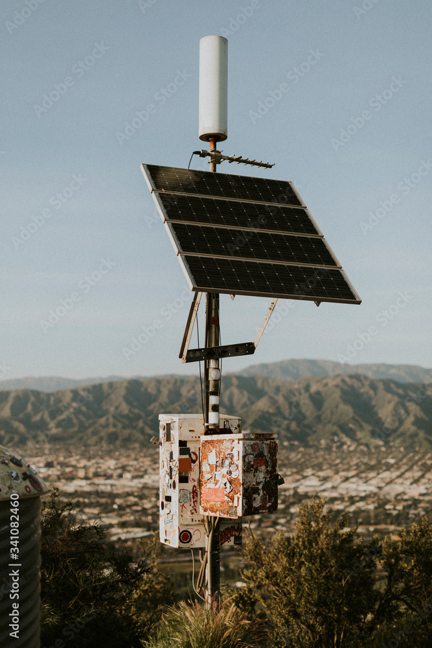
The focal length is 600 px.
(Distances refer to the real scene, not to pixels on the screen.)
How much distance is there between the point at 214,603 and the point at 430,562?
2289cm

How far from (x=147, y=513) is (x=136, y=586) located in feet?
210

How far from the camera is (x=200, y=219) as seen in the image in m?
11.1

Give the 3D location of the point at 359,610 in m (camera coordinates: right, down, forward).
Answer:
(6.85, 13.66, 28.52)

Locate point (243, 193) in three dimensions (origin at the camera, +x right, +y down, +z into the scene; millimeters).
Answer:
(577, -2702, 12391)

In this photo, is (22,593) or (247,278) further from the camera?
(247,278)

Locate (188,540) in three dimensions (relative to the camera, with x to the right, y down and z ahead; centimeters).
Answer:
(-51, 397, 1096)

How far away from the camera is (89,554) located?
52.1 ft

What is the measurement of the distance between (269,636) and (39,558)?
8774mm

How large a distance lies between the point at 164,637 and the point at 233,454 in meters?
4.04

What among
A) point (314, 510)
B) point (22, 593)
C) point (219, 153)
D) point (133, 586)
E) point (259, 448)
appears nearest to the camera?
point (22, 593)

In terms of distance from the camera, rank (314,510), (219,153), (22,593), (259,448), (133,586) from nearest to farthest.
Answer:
(22,593), (259,448), (219,153), (133,586), (314,510)

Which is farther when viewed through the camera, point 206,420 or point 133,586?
point 133,586

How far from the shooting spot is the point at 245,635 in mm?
10961

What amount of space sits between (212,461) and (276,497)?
1.25 metres

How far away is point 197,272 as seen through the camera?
9.75 m

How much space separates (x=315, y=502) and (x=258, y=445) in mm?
21336

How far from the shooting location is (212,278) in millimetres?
9773

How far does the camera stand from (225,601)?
11.3 meters

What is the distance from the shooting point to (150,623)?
14.8 meters

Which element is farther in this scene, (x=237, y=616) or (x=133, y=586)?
(x=133, y=586)

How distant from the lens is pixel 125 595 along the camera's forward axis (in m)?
17.7

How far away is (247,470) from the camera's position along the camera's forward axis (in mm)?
9750
